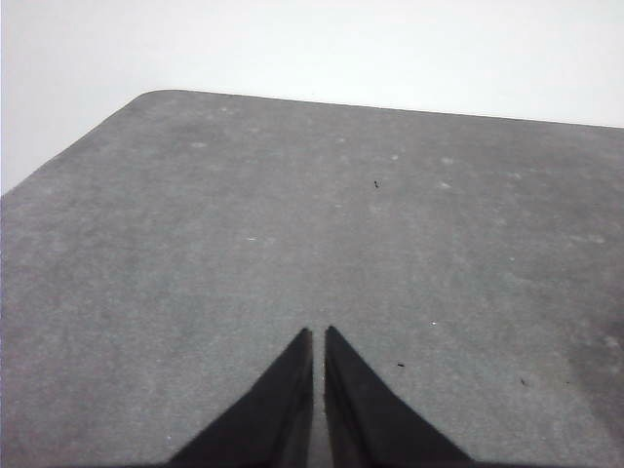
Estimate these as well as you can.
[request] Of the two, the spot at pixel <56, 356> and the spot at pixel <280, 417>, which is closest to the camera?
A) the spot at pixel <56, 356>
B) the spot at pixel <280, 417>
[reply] B
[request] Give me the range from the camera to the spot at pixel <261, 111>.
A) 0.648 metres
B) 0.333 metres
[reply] A
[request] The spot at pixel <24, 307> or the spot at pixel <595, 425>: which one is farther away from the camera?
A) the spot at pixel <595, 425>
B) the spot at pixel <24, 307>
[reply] B
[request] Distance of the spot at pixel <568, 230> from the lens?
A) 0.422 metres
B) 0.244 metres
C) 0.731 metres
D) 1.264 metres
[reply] A
